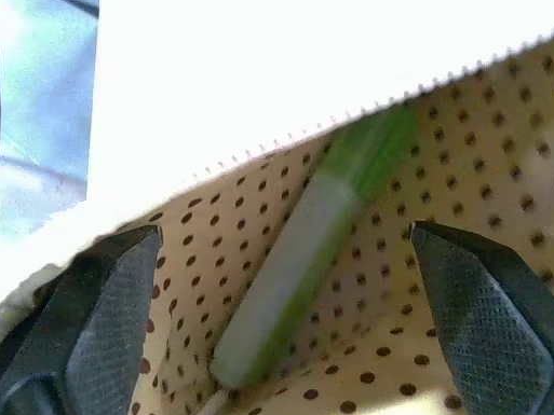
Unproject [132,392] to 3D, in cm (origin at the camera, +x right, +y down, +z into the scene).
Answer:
(-2.8, 3.6, 8.1)

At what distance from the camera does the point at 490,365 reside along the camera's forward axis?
7.3cm

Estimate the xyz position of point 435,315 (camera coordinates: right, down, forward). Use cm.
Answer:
(3.4, 2.3, 9.2)

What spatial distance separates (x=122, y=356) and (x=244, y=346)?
0.301 feet

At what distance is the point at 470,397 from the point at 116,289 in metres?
0.066

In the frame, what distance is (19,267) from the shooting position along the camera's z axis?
2.40 inches

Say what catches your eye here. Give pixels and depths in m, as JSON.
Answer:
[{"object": "light green marker", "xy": [308, 244], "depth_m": 0.165}]

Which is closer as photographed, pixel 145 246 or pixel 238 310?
pixel 145 246

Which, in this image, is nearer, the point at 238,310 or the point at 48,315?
the point at 48,315

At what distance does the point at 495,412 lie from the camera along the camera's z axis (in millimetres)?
71

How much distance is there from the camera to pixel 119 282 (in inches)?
2.79

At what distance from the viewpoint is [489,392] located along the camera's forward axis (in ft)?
0.239

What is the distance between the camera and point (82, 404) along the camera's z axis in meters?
0.060

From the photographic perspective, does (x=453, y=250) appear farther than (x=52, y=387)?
Yes

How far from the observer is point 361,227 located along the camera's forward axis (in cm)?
17.3

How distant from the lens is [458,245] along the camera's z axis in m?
0.080

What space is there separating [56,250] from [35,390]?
2.0cm
